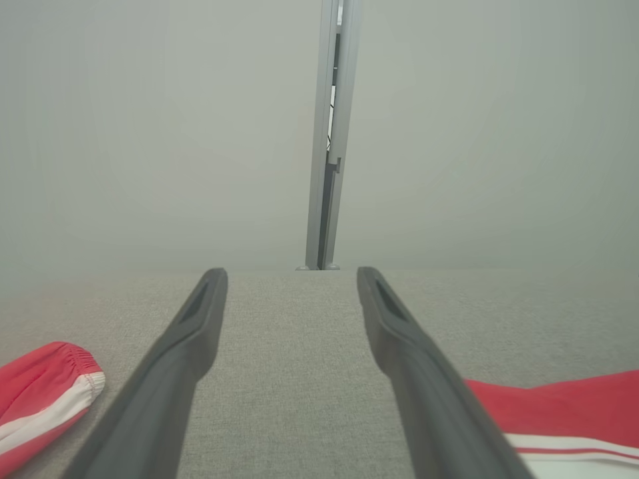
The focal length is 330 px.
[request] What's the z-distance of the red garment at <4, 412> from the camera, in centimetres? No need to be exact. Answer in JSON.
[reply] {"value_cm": 19}
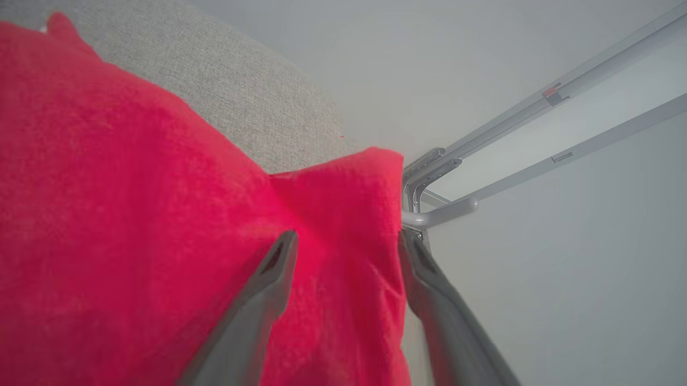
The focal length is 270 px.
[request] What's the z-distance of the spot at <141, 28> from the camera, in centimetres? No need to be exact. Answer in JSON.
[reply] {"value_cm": 15}
